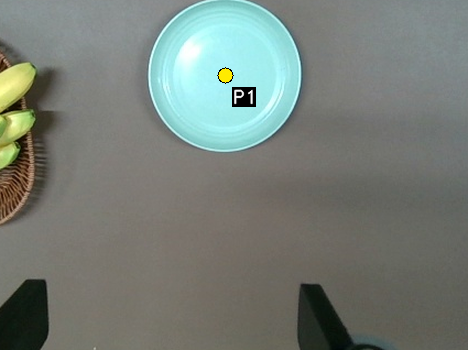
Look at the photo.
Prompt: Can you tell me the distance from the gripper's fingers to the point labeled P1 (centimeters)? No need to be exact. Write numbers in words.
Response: Forty-four centimetres

